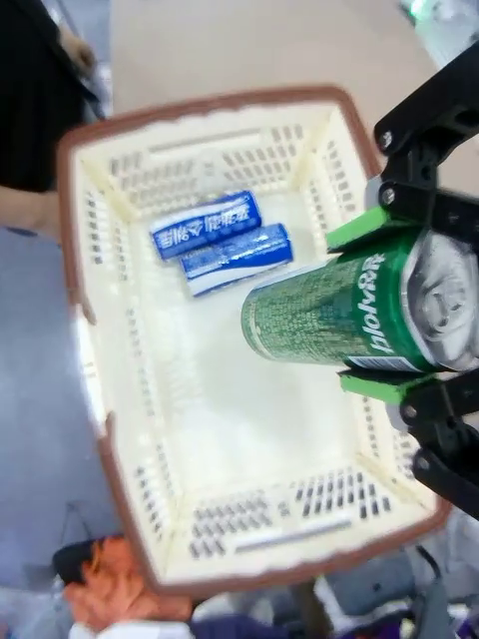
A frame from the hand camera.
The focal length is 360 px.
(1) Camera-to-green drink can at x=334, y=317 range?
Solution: 5.2 inches
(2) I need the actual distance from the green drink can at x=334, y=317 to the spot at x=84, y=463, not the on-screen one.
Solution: 53.9 inches
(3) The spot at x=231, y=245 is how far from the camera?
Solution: 15.8 inches
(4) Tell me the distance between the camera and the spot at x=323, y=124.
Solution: 11.9 inches
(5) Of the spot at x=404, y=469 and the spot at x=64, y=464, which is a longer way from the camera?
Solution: the spot at x=64, y=464
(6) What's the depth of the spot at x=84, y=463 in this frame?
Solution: 47.5 inches
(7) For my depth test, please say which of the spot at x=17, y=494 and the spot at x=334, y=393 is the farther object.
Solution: the spot at x=17, y=494
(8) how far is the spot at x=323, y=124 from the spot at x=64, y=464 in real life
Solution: 55.1 inches
